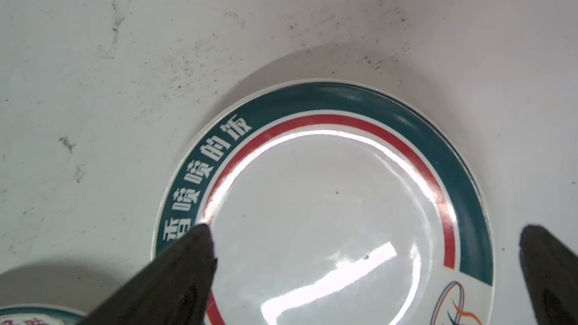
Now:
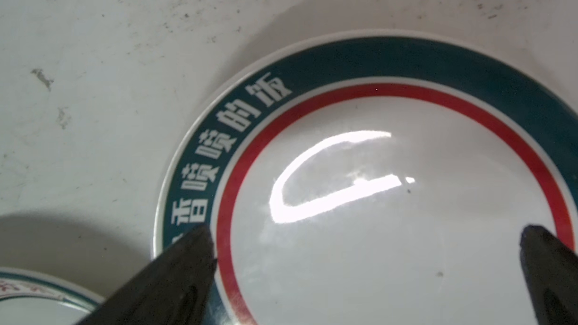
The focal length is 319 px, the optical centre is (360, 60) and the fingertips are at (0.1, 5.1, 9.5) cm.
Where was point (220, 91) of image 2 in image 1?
[202, 131]
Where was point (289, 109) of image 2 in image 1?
[251, 140]
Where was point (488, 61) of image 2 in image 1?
[381, 96]
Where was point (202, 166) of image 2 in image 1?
[188, 190]
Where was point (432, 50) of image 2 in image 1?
[345, 90]
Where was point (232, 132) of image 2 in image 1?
[210, 161]
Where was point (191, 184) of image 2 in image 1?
[179, 206]
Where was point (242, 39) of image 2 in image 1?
[217, 99]
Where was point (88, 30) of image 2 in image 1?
[107, 104]
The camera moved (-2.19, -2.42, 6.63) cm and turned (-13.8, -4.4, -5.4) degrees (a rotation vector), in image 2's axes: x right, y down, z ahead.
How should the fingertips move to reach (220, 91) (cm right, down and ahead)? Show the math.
Match in image 1: (202, 131)
Lens distortion: small
With the camera's turn undone = (202, 131) rotated by (13.8, 4.4, 5.4) degrees = (232, 39)
Disparity in y = 39 - 91 = -52 px
Pixels from centre = 39 - 60 = -21 px
Depth = (focal length · move down - pixels from centre · move ahead) / disparity = (319 · (-2.42) - (-21) · 6.63) / (-52) = (-771.98 - (-139.23)) / (-52) = -632.75 / (-52) = 12.2 cm
Right of the camera = (x - centre x) · depth / focal length = (220 - 360) · 12.2 / 319 = -5.4 cm
Down from the camera = (y - centre y) · depth / focal length = (91 - 60) · 12.2 / 319 = 1.2 cm
From the fingertips = (right, down, depth) - fingertips = (-5.4, 1.2, 12.2) - (0.1, 5.1, 9.5) = (-5.5, -3.9, 2.7) cm
Is that point where the fingertips would close? no
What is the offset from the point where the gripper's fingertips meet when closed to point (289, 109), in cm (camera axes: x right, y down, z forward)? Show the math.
Match in image 1: (251, 140)
Lens distortion: small, but non-square pixels can throw off triangulation
Depth ≈ 12.2 cm
Right of the camera = (x - centre x) · depth / focal length = (289 - 360) · 12.2 / 319 = -2.7 cm
Down from the camera = (y - centre y) · depth / focal length = (109 - 60) · 12.2 / 319 = 1.9 cm
From the fingertips = (right, down, depth) - fingertips = (-2.7, 1.9, 12.2) - (0.1, 5.1, 9.5) = (-2.8, -3.2, 2.7) cm
Is that point where the fingertips would close? no
